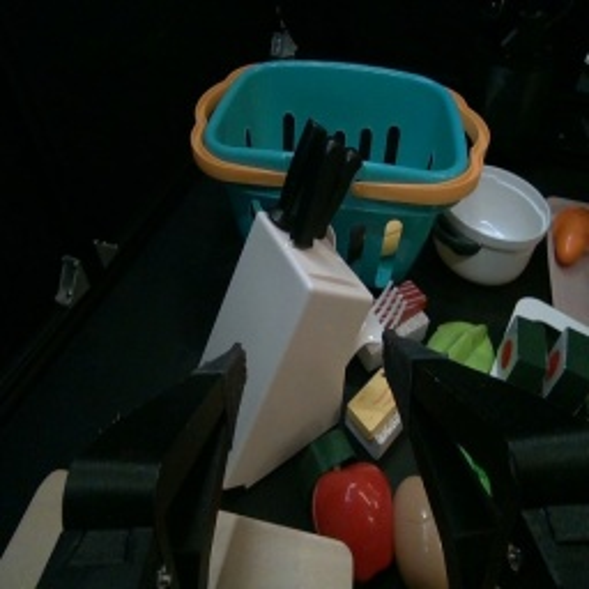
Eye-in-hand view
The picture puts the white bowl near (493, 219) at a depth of 40 centimetres.
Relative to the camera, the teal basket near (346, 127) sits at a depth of 40 centimetres.
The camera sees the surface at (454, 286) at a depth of 37 centimetres.
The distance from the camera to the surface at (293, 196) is 23 centimetres.
